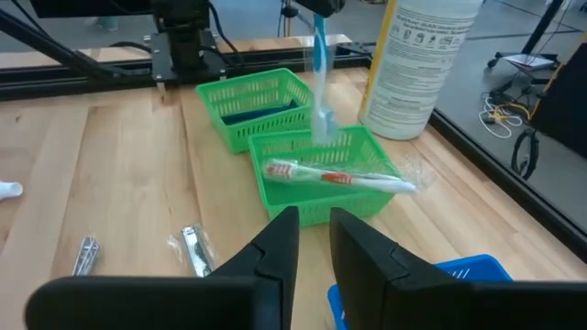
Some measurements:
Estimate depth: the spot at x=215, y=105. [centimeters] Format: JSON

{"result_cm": 44.6}

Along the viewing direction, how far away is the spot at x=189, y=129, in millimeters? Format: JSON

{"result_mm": 436}

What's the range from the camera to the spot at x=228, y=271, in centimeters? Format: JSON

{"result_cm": 6.1}

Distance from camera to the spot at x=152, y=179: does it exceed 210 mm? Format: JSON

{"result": true}

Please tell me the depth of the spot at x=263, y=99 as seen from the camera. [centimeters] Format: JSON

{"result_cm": 48.5}

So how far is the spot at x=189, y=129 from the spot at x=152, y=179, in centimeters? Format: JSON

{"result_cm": 10.3}

